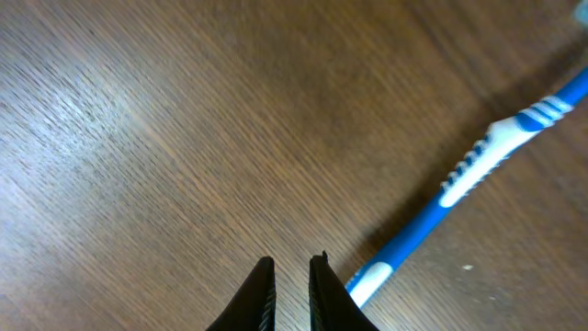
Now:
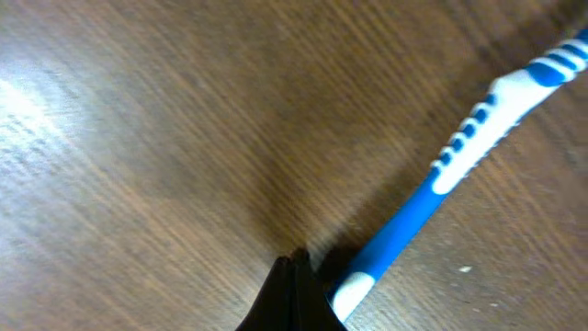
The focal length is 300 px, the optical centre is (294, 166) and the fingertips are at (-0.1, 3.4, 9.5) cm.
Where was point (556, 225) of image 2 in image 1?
[544, 237]
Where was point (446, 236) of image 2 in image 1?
[452, 240]
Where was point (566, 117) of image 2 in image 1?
[553, 153]
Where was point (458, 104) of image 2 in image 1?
[465, 140]
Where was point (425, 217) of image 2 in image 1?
[435, 223]
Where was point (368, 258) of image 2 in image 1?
[389, 253]
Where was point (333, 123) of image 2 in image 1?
[366, 150]
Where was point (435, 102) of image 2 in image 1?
[445, 137]
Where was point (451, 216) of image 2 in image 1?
[456, 224]
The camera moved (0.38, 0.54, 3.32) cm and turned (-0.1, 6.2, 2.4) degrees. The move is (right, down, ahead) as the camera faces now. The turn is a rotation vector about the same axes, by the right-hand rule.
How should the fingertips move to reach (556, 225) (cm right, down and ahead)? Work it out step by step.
Match in image 1: (544, 237)
Lens distortion: small
Without the rotation = (544, 237) rotated by (0.1, -6.2, -2.4) degrees = (496, 222)
Shift in x = 496 − 556 = -60 px
Pixels from centre = 496 − 294 = 202 px
Depth = (focal length × move right − pixels from centre × move ahead) ÷ shift = (300 × 0.38 − 202 × 3.32) ÷ (-60) = (114 − 670.64) ÷ (-60) = -556.64 ÷ (-60) = 9.3 cm
Right of the camera = (x − centre x) × depth ÷ focal length = (556 − 294) × 9.3 ÷ 300 = 8.1 cm
Down from the camera = (y − centre y) × depth ÷ focal length = (225 − 166) × 9.3 ÷ 300 = 1.8 cm
Offset = (right, down, depth) − fingertips = (8.1, 1.8, 9.3) − (-0.1, 3.4, 9.5) = (8.2, -1.6, -0.2) cm
Between the fingers? no
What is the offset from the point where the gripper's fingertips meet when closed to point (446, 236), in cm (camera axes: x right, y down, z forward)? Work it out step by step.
Match in image 1: (452, 240)
Lens distortion: small
Without the rotation = (452, 240) rotated by (0.1, -6.2, -2.4) degrees = (415, 230)
Shift in x = 415 − 446 = -31 px
Pixels from centre = 415 − 294 = 121 px
Depth = (focal length × move right − pixels from centre × move ahead) ÷ shift = (300 × 0.38 − 121 × 3.32) ÷ (-31) = (114 − 401.72) ÷ (-31) = -287.72 ÷ (-31) = 9.3 cm
Right of the camera = (x − centre x) × depth ÷ focal length = (446 − 294) × 9.3 ÷ 300 = 4.7 cm
Down from the camera = (y − centre y) × depth ÷ focal length = (236 − 166) × 9.3 ÷ 300 = 2.2 cm
Offset = (right, down, depth) − fingertips = (4.7, 2.2, 9.3) − (-0.1, 3.4, 9.5) = (4.8, -1.2, -0.2) cm
Between the fingers? maybe
